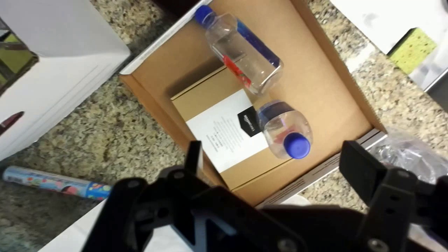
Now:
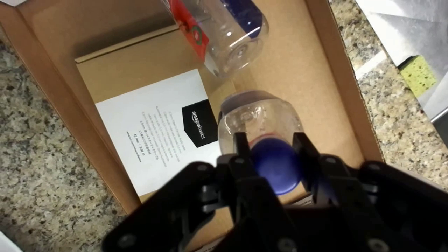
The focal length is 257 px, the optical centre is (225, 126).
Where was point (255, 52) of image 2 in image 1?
[279, 76]
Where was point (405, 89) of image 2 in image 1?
[394, 68]
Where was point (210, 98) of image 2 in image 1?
[254, 104]
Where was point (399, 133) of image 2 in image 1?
[395, 100]
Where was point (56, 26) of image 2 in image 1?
[153, 79]
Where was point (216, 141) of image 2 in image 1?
[262, 131]
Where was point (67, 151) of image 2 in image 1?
[170, 152]
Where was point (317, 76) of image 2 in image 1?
[325, 74]
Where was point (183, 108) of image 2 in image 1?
[238, 114]
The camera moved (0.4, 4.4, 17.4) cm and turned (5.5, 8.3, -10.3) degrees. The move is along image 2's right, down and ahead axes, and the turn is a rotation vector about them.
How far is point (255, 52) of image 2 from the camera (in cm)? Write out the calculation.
Same point in image 1: (279, 76)
Lens distortion: small
Corrected for the turn = (279, 76) rotated by (-5.5, -8.3, 10.3) degrees = (246, 109)
Disparity in y = 109 - 52 = 57 px
Pixels from centre = 109 - 126 = -17 px
Depth = (focal length · move down - pixels from centre · move ahead) / disparity = (257 · 4.4 - (-17) · 17.4) / 57 = (1130.8 - (-295.8)) / 57 = 1426.6 / 57 = 25.0 cm
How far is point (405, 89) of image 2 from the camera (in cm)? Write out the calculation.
Same point in image 1: (394, 68)
Lens distortion: small
Corrected for the turn = (394, 68) rotated by (-5.5, -8.3, 10.3) degrees = (348, 122)
Disparity in x = 348 - 405 = -57 px
Pixels from centre = 348 - 225 = 123 px
Depth = (focal length · move right - pixels from centre · move ahead) / disparity = (257 · 0.4 - 123 · 17.4) / (-57) = (102.8 - 2140.2) / (-57) = -2037.4 / (-57) = 35.7 cm
